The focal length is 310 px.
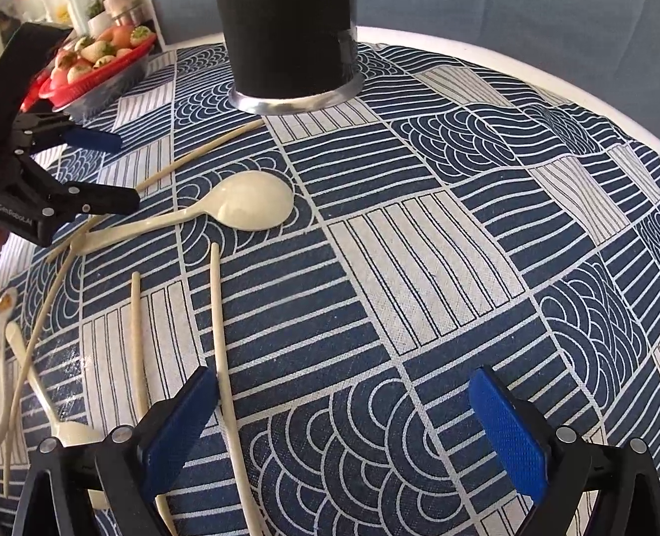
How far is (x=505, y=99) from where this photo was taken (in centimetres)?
22.5

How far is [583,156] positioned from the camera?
183mm

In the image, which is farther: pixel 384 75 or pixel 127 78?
pixel 127 78

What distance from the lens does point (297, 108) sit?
0.677 feet

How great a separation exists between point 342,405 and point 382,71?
281 mm

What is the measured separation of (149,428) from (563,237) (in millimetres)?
211

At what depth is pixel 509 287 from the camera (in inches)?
4.98

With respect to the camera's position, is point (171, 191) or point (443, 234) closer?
point (443, 234)

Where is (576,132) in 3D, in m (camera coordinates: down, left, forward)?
(-0.136, -0.235, 0.201)

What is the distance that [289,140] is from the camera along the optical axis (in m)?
0.189

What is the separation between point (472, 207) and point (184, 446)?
17.0 cm

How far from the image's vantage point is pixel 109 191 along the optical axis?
0.144 m

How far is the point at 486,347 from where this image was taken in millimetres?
113

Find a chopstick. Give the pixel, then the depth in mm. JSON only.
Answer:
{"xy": [220, 353], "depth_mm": 117}

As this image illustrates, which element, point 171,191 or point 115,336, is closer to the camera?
point 115,336

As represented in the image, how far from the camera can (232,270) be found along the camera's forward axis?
0.138 metres

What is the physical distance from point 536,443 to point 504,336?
0.064 meters

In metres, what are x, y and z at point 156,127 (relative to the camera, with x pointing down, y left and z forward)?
(-0.127, 0.155, 0.222)

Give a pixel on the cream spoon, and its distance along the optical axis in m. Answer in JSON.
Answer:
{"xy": [240, 203], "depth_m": 0.144}
